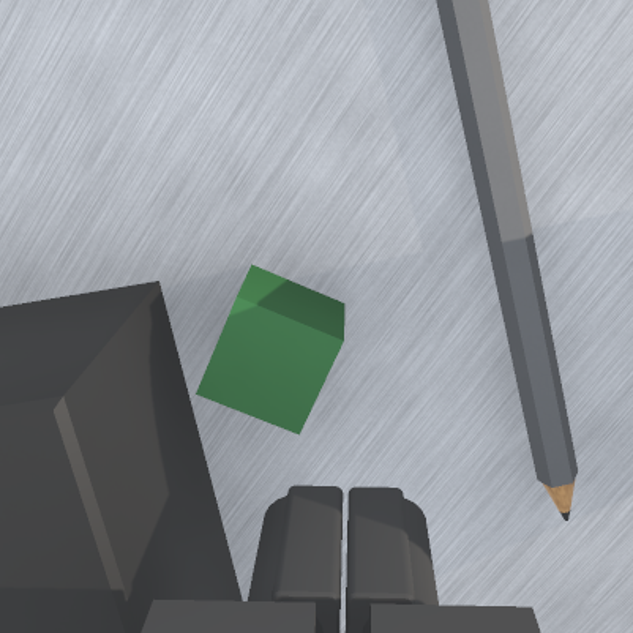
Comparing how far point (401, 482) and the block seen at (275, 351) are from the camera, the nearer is the block seen at (275, 351).
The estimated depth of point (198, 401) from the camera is 181 mm.
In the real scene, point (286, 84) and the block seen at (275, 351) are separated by 56 mm, point to point.
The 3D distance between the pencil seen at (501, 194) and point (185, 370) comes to 83 mm.
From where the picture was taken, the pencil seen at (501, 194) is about 151 mm away.
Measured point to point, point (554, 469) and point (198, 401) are 86 mm apart.
